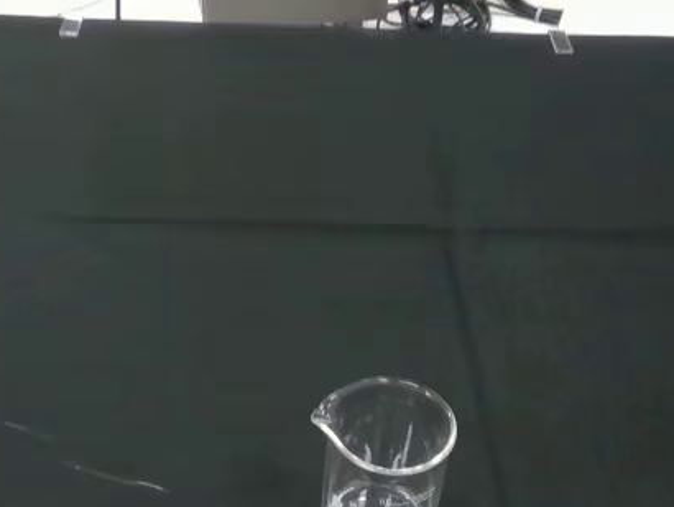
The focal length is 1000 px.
Along the camera's viewing axis, the surface at (x=78, y=460) is 59.5 cm out.
In camera coordinates, the surface at (x=505, y=430) has a depth of 63.6 cm.
Along the optical axis, the surface at (x=173, y=37) lies beyond the surface at (x=646, y=339) by 29.0 cm.
From the lens, the surface at (x=158, y=81) is about 93.5 cm away.
